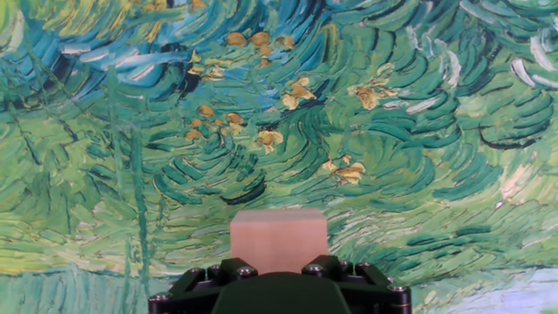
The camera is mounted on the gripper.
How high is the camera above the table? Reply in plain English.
It's 34.6 centimeters up.
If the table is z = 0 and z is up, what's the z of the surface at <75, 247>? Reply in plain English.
It's 0.0 centimeters up.
